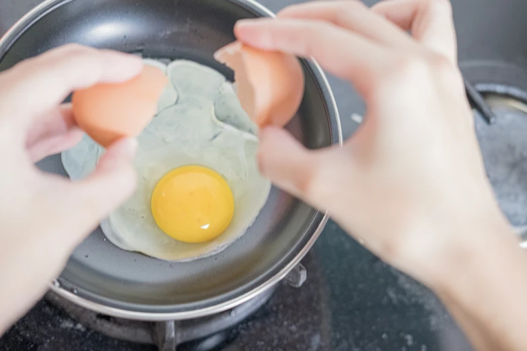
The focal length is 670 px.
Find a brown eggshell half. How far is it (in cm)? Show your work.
Location: (119, 106)
Opposite edges: (79, 126), (167, 83)
Apparent span = √((167 − 79)² + (126 − 83)²) = 98 px
True span ≈ 4.1 cm
Depth = focal length × true span ÷ apparent span = 670 × 4.1 ÷ 98 = 28.0 cm
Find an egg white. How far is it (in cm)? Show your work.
Location: (177, 144)
Opposite edges: (132, 249), (227, 82)
Apparent span = √((227 − 132)² + (249 − 82)²) = 192 px
True span ≈ 10.4 cm
Depth = focal length × true span ÷ apparent span = 670 × 10.4 ÷ 192 = 36.3 cm
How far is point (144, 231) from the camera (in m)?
0.34
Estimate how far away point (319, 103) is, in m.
0.33
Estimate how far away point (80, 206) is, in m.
0.23
